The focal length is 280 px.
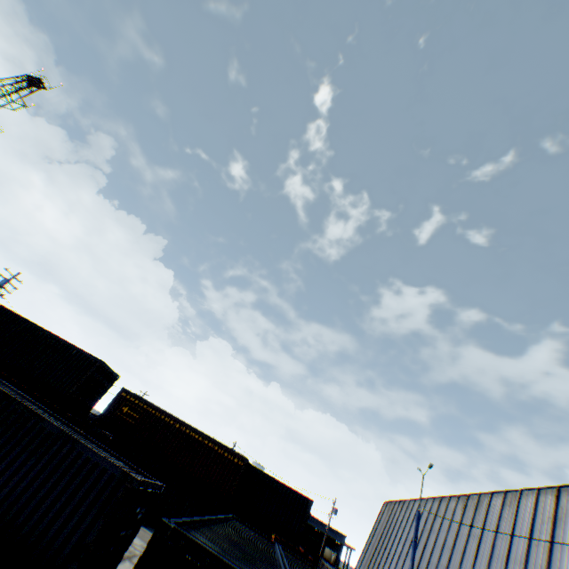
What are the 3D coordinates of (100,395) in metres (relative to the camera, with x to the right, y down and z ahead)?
(-11.96, 7.17, 18.44)

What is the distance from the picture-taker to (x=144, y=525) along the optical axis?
57.8 feet

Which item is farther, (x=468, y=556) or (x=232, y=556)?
(x=468, y=556)

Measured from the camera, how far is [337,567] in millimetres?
26766

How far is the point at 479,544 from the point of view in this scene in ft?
58.9

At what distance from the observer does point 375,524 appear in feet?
119

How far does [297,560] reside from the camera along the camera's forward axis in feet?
42.1

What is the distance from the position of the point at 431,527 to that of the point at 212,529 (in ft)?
84.6

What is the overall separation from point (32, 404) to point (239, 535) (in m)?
8.87

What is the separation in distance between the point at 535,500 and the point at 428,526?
1245cm

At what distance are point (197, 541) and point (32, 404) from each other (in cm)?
979

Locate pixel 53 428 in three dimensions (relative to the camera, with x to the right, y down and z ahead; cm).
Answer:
(-672, 418, 829)

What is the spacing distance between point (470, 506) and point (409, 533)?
31.0 feet

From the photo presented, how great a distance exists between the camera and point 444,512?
23.5 m

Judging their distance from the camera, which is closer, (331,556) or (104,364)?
(104,364)

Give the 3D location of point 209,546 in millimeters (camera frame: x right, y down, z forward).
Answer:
(-1505, 5245, 5699)

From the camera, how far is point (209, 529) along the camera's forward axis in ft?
24.4

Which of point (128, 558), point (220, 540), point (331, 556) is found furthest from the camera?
point (331, 556)

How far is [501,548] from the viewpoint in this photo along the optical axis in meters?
16.2

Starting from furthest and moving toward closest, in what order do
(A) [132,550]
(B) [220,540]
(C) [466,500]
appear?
(C) [466,500] > (A) [132,550] > (B) [220,540]

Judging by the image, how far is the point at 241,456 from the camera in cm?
2145

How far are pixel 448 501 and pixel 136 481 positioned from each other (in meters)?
27.5
